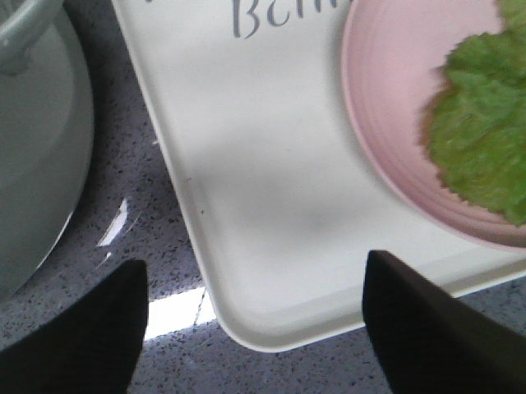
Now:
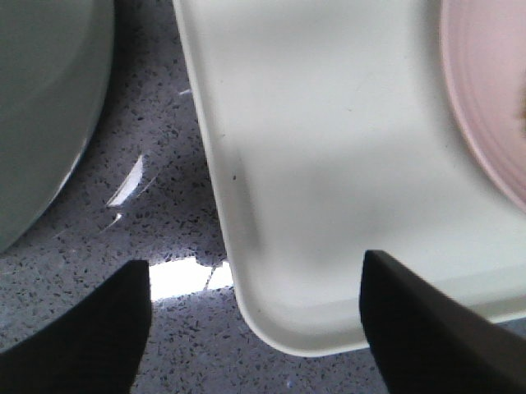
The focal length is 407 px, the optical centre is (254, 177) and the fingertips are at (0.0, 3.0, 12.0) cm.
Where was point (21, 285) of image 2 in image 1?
[32, 319]
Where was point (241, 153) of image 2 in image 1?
[206, 191]
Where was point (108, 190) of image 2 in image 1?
[98, 232]
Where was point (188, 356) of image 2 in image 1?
[179, 365]
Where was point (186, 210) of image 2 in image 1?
[166, 242]
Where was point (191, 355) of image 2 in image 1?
[181, 364]
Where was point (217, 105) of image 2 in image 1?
[182, 154]
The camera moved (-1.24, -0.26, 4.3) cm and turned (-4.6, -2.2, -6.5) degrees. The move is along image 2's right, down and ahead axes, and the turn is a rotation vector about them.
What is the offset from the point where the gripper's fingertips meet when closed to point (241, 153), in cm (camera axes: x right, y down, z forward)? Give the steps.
Match in image 1: (206, 191)
Lens distortion: small
With the camera's turn undone = (206, 191) rotated by (4.6, 2.2, 6.5) degrees = (222, 154)
Parallax in x = 222 - 241 = -19 px
Pixels from centre = 222 - 254 = -32 px
Depth = (focal length * move right - pixels from centre * move ahead) / parallax = (407 * (-1.24) - (-32) * 4.3) / (-19) = (-504.68 - (-137.6)) / (-19) = -367.08 / (-19) = 19.3 cm
Right of the camera = (x - centre x) * depth / focal length = (241 - 254) * 19.3 / 407 = -0.6 cm
Down from the camera = (y - centre y) * depth / focal length = (153 - 177) * 19.3 / 407 = -1.1 cm
Offset = (right, down, depth) - fingertips = (-0.6, -1.1, 19.3) - (0.0, 3.0, 12.0) = (-0.6, -4.1, 7.3) cm
Between the fingers? no
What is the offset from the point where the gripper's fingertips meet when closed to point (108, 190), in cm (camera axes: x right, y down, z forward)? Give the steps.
Match in image 1: (98, 232)
Lens distortion: small
With the camera's turn undone = (98, 232) rotated by (4.6, 2.2, 6.5) degrees = (113, 182)
Parallax in y = 182 - 190 = -8 px, too small to triangulate
Estimated depth: about 18.8 cm
Right of the camera = (x - centre x) * depth / focal length = (108 - 254) * 18.8 / 407 = -6.7 cm
Down from the camera = (y - centre y) * depth / focal length = (190 - 177) * 18.8 / 407 = 0.6 cm
Offset = (right, down, depth) - fingertips = (-6.7, 0.6, 18.8) - (0.0, 3.0, 12.0) = (-6.7, -2.4, 6.8) cm
Between the fingers? no
